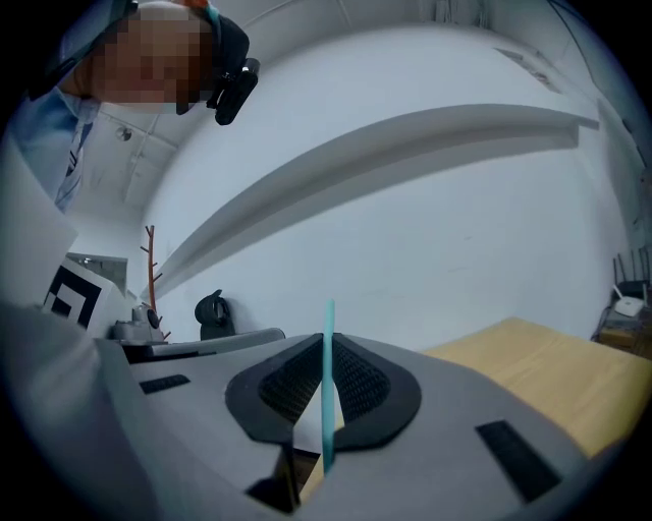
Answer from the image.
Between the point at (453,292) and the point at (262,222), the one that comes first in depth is the point at (453,292).
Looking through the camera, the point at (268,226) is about 0.691 m away.
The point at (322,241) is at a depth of 0.592 m.
